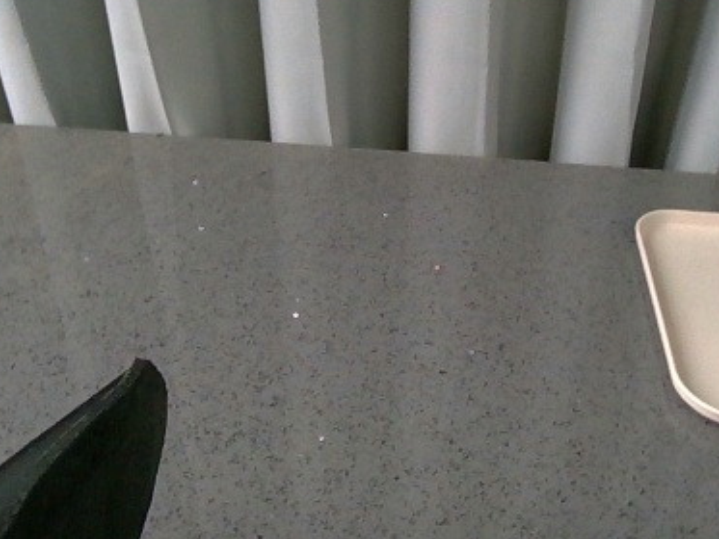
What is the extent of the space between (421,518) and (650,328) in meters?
0.208

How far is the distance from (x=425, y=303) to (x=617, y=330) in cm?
12.4

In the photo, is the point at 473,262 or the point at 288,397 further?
the point at 473,262

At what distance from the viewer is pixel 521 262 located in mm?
544

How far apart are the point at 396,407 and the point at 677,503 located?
15.1cm

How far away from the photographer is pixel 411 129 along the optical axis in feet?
2.278

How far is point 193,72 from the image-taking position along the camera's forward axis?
2.283ft

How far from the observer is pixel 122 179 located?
657 millimetres

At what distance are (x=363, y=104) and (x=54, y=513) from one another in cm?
65.1

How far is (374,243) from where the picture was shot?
0.569m

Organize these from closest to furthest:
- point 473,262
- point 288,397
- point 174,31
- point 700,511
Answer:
point 700,511, point 288,397, point 473,262, point 174,31

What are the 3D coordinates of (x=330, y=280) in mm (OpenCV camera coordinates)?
(-19, 7, 532)

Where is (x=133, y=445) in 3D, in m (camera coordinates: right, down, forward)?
(-0.026, 0.020, 0.092)

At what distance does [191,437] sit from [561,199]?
35.9 centimetres

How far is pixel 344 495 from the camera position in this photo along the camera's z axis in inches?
14.97

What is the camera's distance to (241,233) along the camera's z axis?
22.88 inches

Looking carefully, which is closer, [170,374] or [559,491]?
[559,491]

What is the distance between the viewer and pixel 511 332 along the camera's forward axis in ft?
1.576

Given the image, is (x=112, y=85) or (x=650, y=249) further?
(x=112, y=85)

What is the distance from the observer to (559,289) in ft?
1.694

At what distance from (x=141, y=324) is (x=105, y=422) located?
16.67 inches

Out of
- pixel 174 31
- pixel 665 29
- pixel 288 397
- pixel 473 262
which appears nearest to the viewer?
pixel 288 397

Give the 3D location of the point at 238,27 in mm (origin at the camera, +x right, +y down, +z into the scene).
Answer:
(-110, -219, 692)
